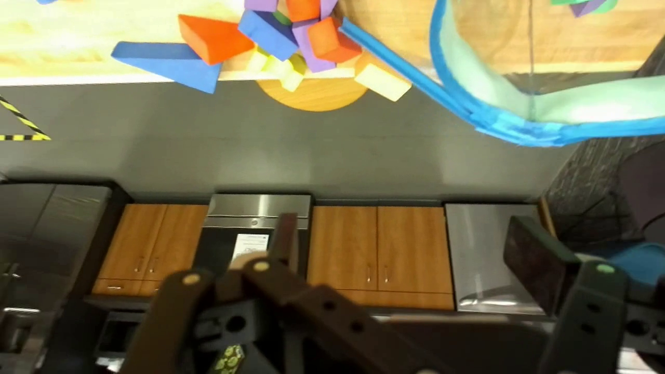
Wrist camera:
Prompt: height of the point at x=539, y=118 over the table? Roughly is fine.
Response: 23 cm

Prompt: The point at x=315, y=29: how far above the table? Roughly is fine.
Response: 6 cm

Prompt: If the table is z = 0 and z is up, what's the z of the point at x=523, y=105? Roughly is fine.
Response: 22 cm

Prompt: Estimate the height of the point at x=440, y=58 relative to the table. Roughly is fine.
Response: 25 cm

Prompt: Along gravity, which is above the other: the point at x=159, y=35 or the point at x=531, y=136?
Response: the point at x=531, y=136

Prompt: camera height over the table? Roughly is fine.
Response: 46 cm

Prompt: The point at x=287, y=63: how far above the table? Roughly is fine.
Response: 3 cm

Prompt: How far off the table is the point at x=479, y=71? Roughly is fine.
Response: 22 cm

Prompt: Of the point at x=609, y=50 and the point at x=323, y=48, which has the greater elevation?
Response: the point at x=323, y=48

